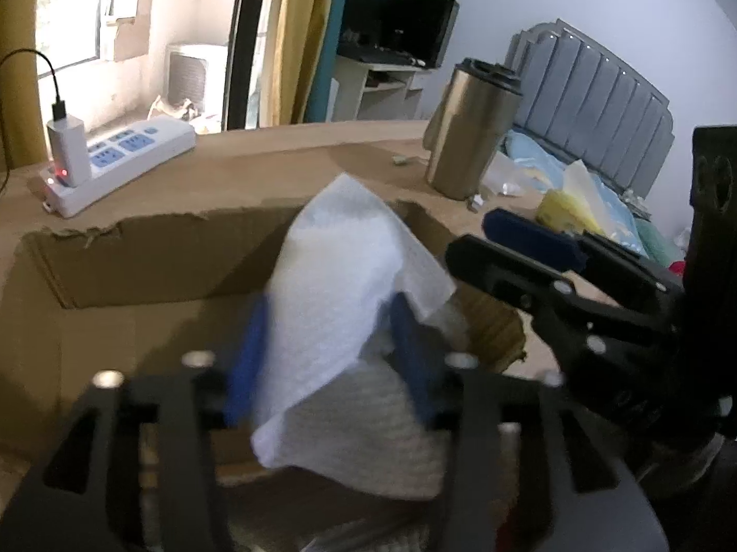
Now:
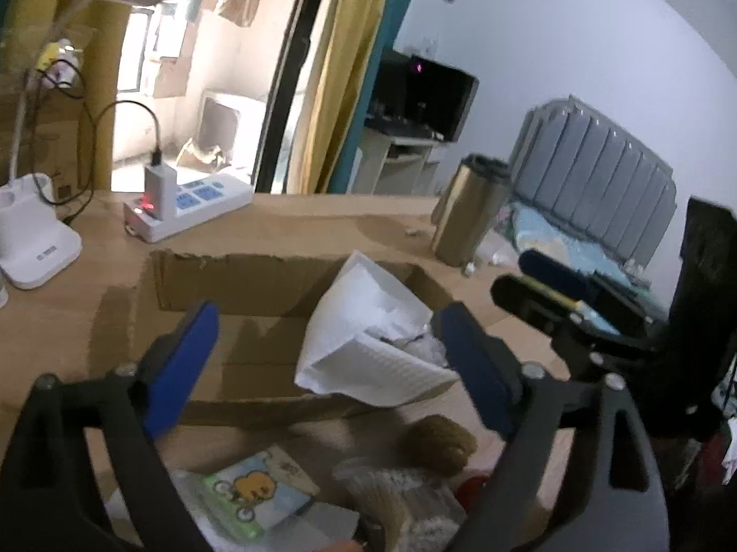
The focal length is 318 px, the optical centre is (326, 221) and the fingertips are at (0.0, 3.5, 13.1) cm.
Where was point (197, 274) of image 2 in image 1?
[88, 256]
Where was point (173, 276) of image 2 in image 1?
[61, 262]
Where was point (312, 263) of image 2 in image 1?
[252, 216]
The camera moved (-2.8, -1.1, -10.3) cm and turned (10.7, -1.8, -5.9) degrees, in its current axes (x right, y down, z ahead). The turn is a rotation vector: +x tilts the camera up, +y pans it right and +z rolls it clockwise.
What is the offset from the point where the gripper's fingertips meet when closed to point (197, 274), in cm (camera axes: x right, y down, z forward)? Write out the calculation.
Match in image 1: (88, 256)
Lens distortion: too large to triangulate
Depth ≈ 24.5 cm
Right of the camera ≈ -10.7 cm
Down from the camera ≈ 4.5 cm
Offset = (right, down, depth) - fingertips = (-10.7, 4.5, 24.5) - (0.0, 3.5, 13.1) = (-10.7, 1.0, 11.4) cm
Is that point where the fingertips would close? no
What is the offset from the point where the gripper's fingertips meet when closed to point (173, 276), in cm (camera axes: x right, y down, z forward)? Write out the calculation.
Match in image 1: (61, 262)
Lens distortion: too large to triangulate
Depth ≈ 23.8 cm
Right of the camera ≈ -12.6 cm
Down from the camera ≈ 4.5 cm
Offset = (right, down, depth) - fingertips = (-12.6, 4.5, 23.8) - (0.0, 3.5, 13.1) = (-12.6, 1.0, 10.7) cm
Is that point where the fingertips would close? no
